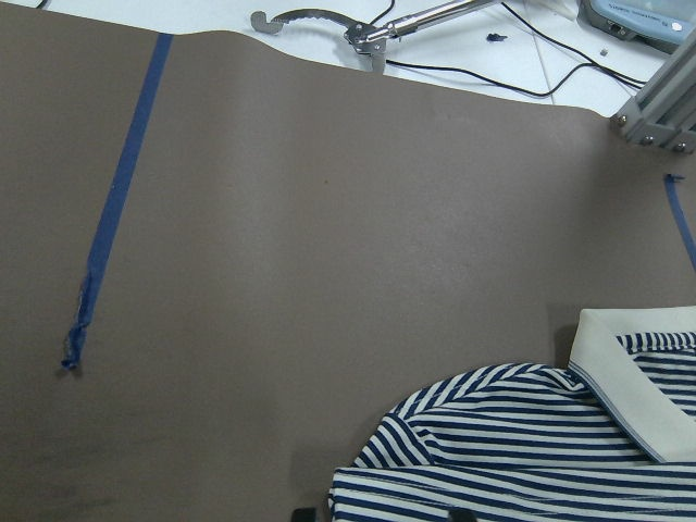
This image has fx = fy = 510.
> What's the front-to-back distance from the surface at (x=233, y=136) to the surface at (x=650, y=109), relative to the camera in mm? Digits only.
59
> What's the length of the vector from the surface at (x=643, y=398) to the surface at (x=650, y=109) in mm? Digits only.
233
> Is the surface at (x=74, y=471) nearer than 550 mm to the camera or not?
yes
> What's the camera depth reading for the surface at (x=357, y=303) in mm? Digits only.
292
